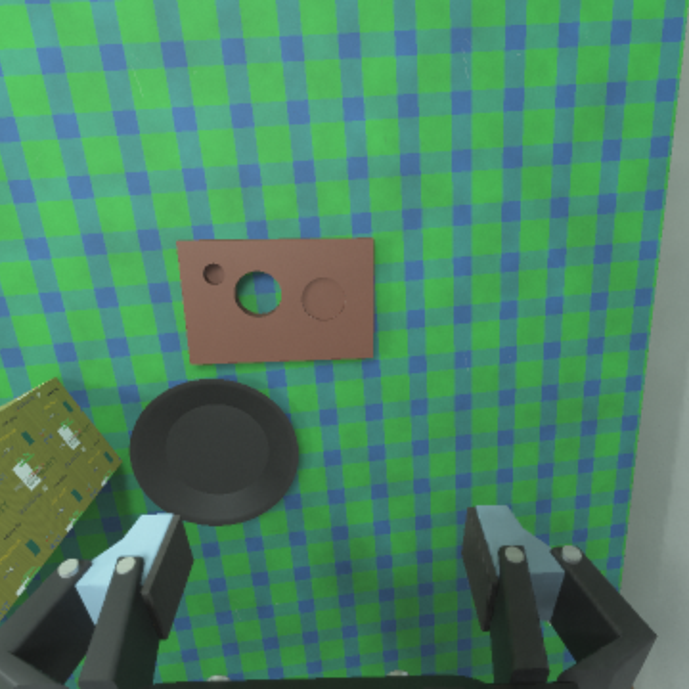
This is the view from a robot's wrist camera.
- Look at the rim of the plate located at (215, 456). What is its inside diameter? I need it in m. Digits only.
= 0.153
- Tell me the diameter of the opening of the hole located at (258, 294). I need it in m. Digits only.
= 0.042
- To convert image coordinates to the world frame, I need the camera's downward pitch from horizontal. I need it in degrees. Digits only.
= 74
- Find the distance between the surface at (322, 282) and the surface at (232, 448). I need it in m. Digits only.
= 0.192
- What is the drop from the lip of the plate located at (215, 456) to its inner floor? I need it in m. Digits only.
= 0.010
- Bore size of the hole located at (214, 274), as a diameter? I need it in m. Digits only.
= 0.019
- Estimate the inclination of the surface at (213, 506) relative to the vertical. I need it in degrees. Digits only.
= 69
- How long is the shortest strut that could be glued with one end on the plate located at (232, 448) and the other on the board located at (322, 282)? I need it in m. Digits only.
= 0.015
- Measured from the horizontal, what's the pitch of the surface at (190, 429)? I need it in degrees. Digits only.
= 0
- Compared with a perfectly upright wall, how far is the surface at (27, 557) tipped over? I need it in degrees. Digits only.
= 0
